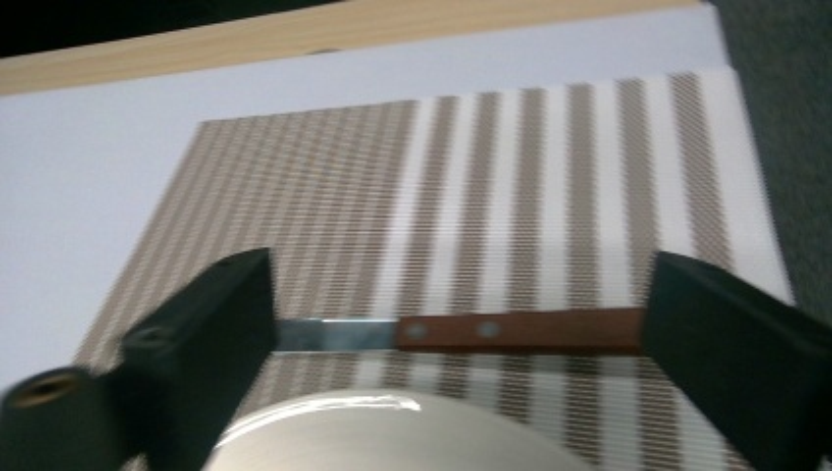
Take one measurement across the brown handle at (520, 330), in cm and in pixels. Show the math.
Physical size ≈ 1.5 cm
Opposite edges: (520, 313), (520, 352)
Size in the image = 352 - 313 = 39 px
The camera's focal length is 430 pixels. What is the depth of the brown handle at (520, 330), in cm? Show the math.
Distance from the camera = focal length · physical size / size in the image = 430 · 1.5 / 39 = 16.5 cm
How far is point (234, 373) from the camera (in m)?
0.073
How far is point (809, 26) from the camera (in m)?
1.066
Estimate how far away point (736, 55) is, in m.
1.081
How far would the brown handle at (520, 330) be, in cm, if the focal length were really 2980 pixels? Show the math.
Distance from the camera = focal length · physical size / size in the image = 2980 · 1.5 / 39 = 114.6 cm
